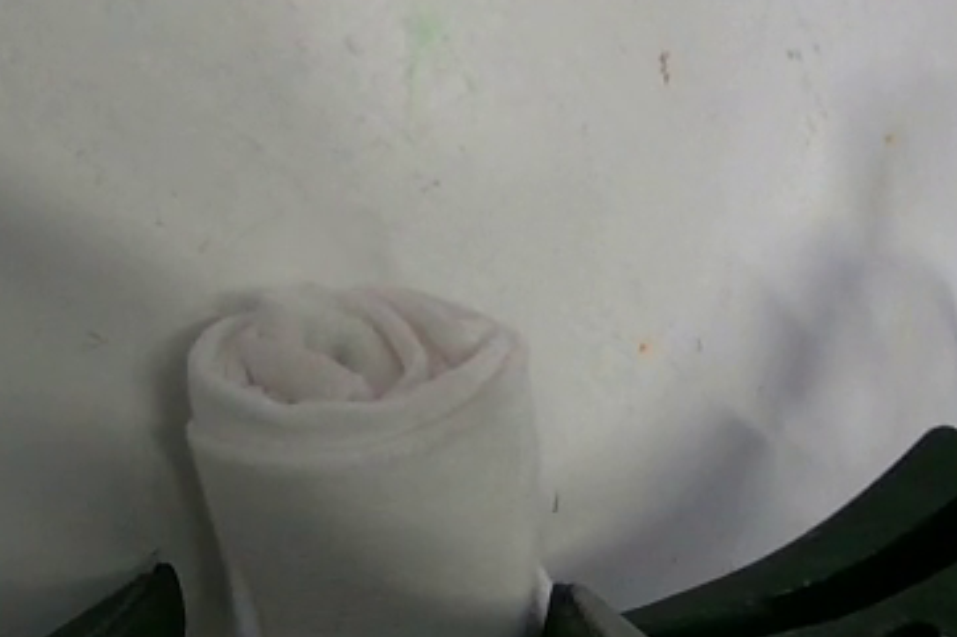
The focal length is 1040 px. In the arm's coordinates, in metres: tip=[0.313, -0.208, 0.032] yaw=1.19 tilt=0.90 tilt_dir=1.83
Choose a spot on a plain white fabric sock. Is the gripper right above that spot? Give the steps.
Plain white fabric sock: pixel (366, 450)
Going straight down, the gripper lands at: (359, 600)
Offset right in the image: about -0.005 m
Offset up in the image: about 0.027 m
Image right, in the arm's axes = (cos(yaw), sin(yaw)) = (cos(1.19), sin(1.19)) = (0.372, 0.928)
Image up, in the arm's axes = (-sin(yaw), cos(yaw)) = (-0.928, 0.372)
Move = offset right * image right + offset up * image up = -0.005 * (0.372, 0.928) + 0.027 * (-0.928, 0.372) = (-0.027, 0.005) m
Goal = tip + move = (0.313, -0.208) + (-0.027, 0.005) = (0.286, -0.203) m
Length of the move = sqrt((-0.027)^2 + 0.005^2) = 0.027 m
Lined up (within 0.02 m)? 0.027 >= 0.02, so no
